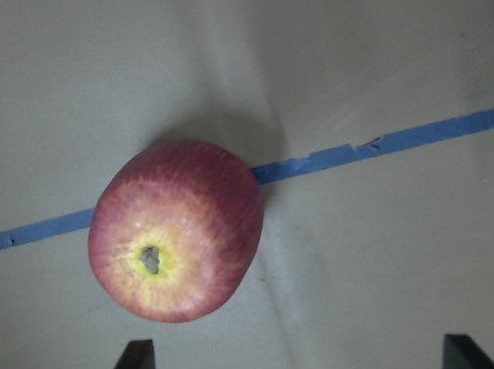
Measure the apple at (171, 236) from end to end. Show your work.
Physical size ≈ 8.3 cm
Opposite edges: (133, 312), (217, 145)
Apparent size = √((217 − 133)² + (312 − 145)²) = 187 px
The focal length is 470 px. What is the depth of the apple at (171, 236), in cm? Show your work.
Depth = focal length × physical size / apparent size = 470 × 8.3 / 187 = 20.9 cm
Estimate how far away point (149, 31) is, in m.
0.221
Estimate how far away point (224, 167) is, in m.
0.207
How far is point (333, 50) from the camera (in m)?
0.219
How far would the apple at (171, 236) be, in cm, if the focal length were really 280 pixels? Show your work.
Depth = focal length × physical size / apparent size = 280 × 8.3 / 187 = 12.4 cm
